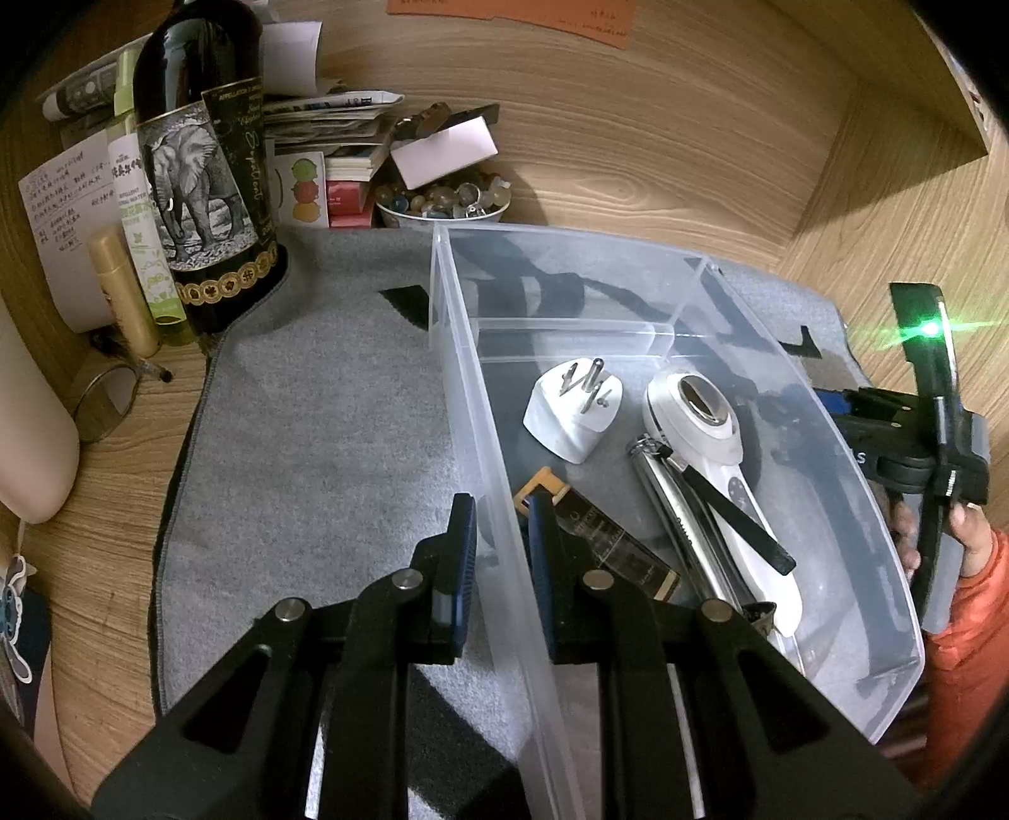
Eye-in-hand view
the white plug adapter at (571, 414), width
3.7 centimeters

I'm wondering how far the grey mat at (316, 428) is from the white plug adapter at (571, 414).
11.7 centimeters

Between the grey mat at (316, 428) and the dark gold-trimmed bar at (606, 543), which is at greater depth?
the grey mat

